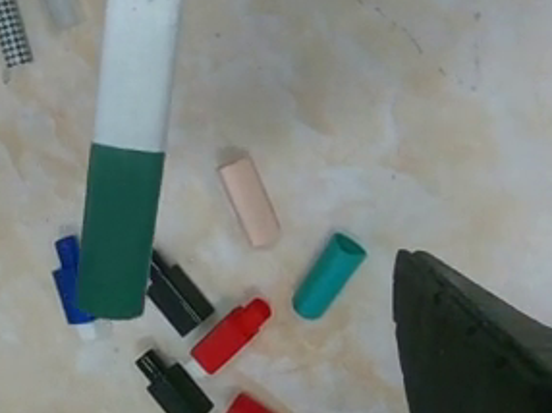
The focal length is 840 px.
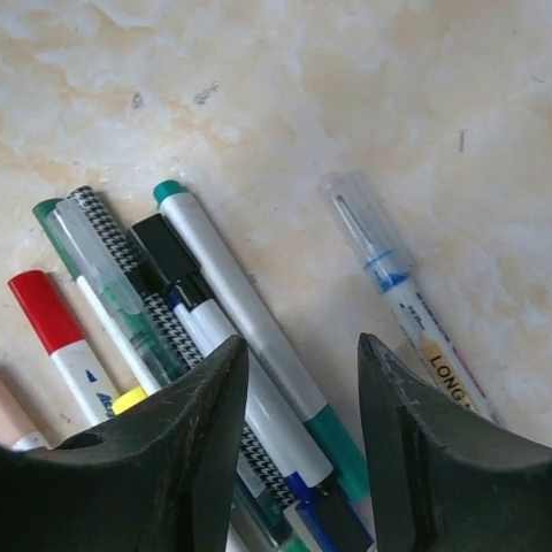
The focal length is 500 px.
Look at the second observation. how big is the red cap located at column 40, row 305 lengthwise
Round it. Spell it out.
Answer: Three centimetres.
